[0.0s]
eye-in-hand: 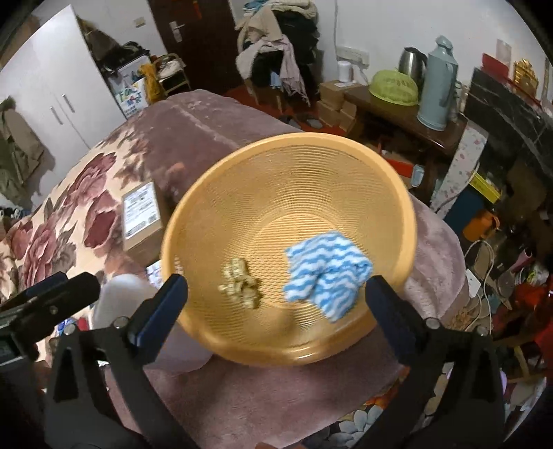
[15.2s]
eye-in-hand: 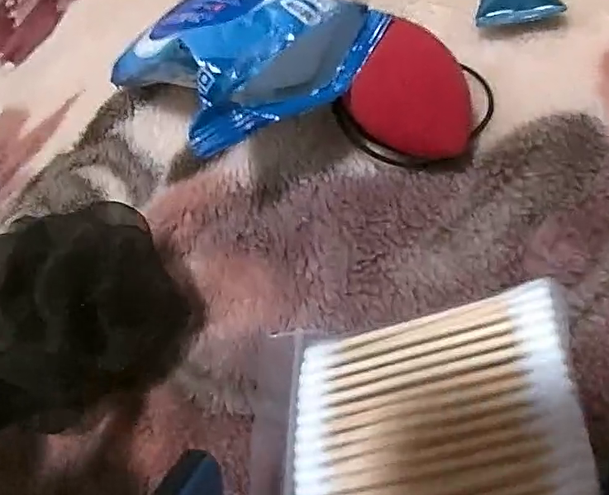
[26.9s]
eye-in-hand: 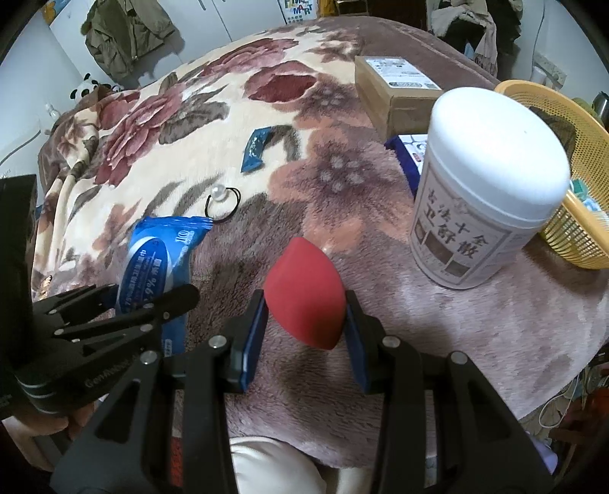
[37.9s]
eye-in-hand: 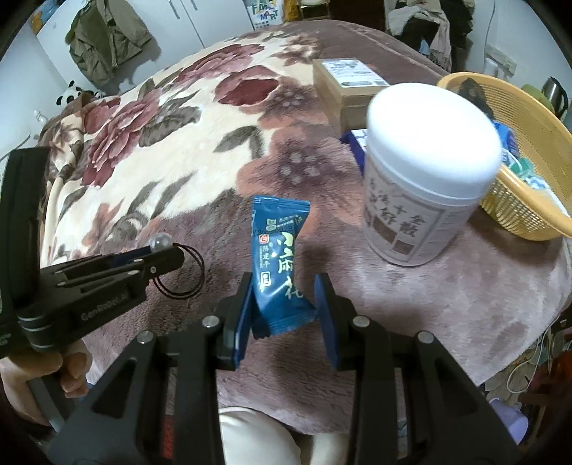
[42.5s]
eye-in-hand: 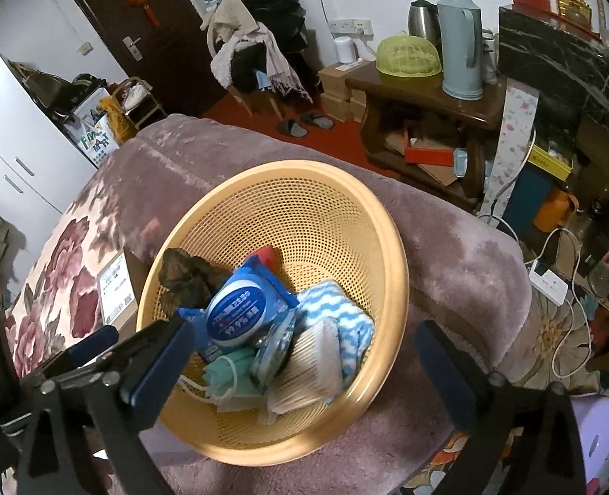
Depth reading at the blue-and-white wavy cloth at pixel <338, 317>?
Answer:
23.2 centimeters.
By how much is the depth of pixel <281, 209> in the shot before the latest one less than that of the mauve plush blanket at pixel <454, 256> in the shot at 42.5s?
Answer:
14.0 centimeters.
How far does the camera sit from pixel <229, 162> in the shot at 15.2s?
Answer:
19.4 centimeters.
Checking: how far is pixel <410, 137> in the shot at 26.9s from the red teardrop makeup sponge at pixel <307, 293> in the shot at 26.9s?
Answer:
25.1 centimeters.
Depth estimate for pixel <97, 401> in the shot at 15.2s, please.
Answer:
18.0 centimeters.
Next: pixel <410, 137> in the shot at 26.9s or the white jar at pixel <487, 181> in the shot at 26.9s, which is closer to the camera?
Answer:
The white jar at pixel <487, 181> in the shot at 26.9s.
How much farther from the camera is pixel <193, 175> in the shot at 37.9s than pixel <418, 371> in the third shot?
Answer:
27.7 centimeters.
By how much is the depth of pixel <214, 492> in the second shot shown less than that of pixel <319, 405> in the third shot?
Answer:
4.9 centimeters.
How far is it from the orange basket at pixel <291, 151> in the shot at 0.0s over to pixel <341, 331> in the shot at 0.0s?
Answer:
23.7 centimeters.
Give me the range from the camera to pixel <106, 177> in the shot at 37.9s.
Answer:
50.1 centimeters.
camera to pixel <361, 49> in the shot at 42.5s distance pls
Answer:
111.0 centimeters.
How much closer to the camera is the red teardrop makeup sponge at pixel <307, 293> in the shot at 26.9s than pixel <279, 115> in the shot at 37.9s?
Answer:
25.1 centimeters.
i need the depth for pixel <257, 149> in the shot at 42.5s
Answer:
51.4 centimeters.
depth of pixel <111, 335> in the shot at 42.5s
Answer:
17.8 centimeters.
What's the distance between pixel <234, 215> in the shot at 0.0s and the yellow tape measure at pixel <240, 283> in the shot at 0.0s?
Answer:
10.4 centimeters.
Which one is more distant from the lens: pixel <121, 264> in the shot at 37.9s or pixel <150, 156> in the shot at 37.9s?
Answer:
Pixel <150, 156> in the shot at 37.9s.
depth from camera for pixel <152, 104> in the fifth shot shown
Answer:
135.8 centimeters.
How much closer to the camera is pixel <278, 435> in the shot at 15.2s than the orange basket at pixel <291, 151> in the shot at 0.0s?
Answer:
14.4 centimeters.
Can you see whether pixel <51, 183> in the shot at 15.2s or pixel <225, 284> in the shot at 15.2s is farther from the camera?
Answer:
Pixel <51, 183> in the shot at 15.2s.
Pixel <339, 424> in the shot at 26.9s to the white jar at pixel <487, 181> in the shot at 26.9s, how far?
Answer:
19.2 centimeters.
